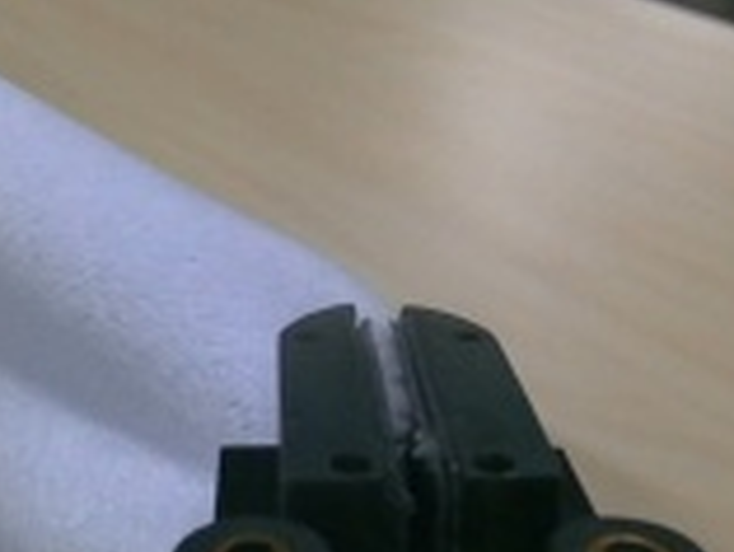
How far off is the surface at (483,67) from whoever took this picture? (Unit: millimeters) Approximately 474 mm
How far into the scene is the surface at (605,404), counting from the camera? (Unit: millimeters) Approximately 322 mm
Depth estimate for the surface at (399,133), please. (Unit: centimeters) Approximately 43.9 cm
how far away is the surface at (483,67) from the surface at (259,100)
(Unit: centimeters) Approximately 10.3 cm
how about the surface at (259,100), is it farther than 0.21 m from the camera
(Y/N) Y
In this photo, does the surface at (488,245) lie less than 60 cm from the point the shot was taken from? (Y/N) Y
